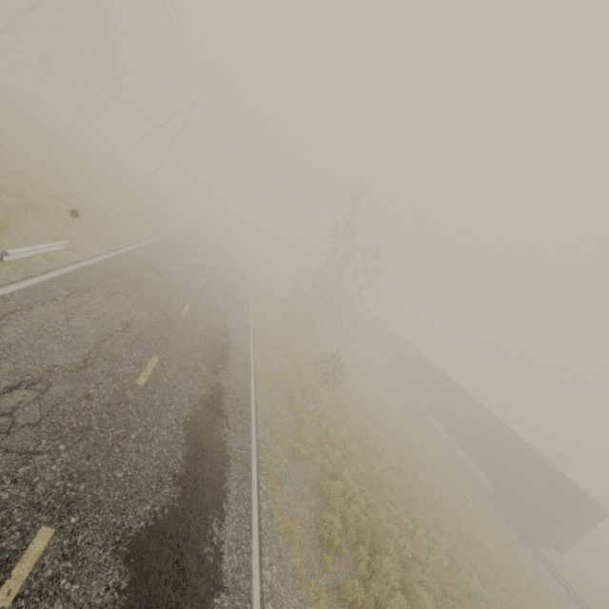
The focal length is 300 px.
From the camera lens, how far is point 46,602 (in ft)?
11.7

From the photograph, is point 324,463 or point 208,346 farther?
point 208,346

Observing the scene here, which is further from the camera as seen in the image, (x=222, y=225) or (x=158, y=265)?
(x=222, y=225)

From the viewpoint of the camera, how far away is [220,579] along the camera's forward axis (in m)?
5.17

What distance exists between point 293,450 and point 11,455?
7.63 meters

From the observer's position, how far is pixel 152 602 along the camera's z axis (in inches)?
167

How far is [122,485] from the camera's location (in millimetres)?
5230

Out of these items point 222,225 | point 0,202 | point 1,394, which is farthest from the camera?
point 222,225

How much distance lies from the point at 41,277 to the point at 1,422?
5.11 meters

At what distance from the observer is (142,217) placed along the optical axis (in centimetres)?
2111

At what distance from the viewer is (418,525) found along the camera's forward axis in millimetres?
11789

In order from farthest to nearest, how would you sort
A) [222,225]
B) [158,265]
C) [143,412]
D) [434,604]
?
[222,225]
[158,265]
[434,604]
[143,412]

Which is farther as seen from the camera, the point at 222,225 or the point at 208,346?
the point at 222,225

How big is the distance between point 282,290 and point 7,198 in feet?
90.8

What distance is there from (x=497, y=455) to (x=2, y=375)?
28211 millimetres

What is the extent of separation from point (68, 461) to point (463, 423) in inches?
1122

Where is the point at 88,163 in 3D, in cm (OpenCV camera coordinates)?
(-1538, -1009, 2173)

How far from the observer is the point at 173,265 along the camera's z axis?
656 inches

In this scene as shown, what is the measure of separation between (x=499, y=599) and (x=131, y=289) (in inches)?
706

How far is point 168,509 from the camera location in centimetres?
548

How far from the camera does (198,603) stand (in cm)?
465

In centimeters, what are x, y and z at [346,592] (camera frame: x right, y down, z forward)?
(94, 640, 677)
